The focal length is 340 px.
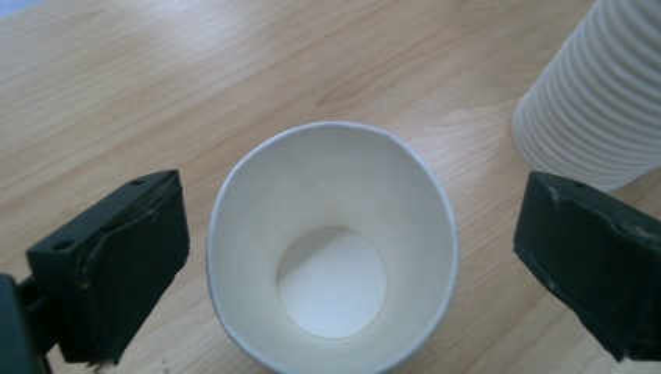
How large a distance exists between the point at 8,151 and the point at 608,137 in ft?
1.065

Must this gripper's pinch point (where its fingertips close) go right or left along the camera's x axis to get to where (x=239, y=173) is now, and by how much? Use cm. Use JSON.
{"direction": "left", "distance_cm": 3.9}

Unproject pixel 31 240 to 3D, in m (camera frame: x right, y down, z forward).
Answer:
(-0.161, 0.029, 0.180)

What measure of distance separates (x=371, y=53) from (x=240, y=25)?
99 millimetres

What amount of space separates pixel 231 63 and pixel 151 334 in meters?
0.172

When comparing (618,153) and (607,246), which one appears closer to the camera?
(607,246)

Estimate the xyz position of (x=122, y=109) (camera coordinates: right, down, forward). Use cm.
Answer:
(-13.4, -5.0, 21.6)

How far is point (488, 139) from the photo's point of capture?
201mm

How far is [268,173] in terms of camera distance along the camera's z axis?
12.1 cm

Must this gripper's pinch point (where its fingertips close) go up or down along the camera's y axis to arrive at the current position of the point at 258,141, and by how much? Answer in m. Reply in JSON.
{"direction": "up", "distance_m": 0.030}

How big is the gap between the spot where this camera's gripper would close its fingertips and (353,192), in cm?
3.4

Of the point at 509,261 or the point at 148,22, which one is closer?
the point at 509,261

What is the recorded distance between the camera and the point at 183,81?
22.5cm

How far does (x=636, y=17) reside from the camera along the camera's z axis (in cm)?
11.9

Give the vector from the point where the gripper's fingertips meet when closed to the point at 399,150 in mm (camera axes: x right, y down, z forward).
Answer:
(13, -14, -1)

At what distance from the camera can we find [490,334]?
15.6 centimetres

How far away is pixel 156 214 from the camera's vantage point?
76 millimetres

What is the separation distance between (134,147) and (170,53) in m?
0.077

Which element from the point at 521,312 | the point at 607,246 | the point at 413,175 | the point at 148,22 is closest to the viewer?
the point at 607,246

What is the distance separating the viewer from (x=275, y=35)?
241 mm

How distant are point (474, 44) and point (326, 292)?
19.4cm

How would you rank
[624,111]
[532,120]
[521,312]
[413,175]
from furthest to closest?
[532,120] → [521,312] → [624,111] → [413,175]

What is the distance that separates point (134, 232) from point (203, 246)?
4.46 inches

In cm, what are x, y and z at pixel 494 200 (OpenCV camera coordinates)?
(9.0, 0.7, 18.4)

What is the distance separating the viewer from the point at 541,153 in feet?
0.596

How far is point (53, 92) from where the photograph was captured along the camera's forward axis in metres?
0.224

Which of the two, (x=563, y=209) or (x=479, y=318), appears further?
(x=479, y=318)
